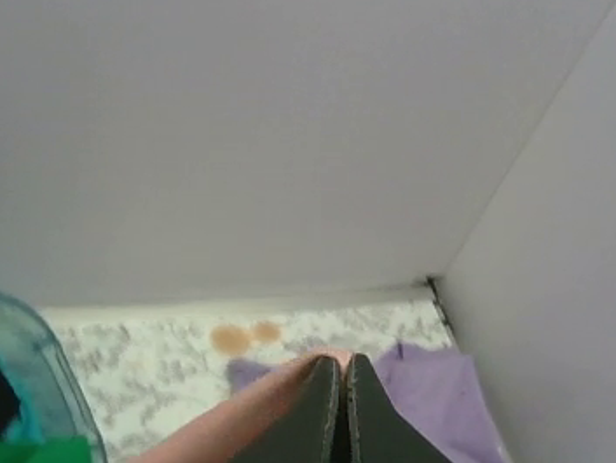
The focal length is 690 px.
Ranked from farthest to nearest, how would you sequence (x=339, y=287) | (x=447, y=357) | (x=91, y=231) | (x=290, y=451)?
(x=339, y=287) > (x=447, y=357) > (x=91, y=231) > (x=290, y=451)

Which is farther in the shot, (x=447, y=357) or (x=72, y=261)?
(x=447, y=357)

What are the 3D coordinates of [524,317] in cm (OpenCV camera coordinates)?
(22.7, 9.0, 70.2)

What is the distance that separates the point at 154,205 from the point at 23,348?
163 mm

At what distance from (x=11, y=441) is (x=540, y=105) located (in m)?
0.547

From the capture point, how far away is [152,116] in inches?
21.81

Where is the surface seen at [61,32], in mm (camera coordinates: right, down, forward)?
(-166, -134, 485)

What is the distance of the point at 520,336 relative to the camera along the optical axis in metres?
0.707

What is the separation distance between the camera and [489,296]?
2.484ft

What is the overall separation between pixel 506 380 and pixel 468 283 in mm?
125

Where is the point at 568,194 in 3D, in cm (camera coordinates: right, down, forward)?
(25.0, -3.5, 64.7)

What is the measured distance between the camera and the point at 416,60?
23.01 inches

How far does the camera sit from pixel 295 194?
66.2cm

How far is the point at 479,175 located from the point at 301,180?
0.200m

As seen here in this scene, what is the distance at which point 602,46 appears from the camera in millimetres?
608

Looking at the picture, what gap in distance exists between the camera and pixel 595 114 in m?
0.616

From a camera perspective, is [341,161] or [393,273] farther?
[393,273]

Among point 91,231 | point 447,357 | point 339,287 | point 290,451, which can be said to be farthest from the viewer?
point 339,287

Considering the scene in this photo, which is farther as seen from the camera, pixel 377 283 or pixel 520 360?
pixel 377 283

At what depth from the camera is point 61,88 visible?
1.692 feet

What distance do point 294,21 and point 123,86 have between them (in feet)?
0.447

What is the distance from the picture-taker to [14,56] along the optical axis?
489mm

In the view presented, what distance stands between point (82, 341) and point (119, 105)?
240 millimetres
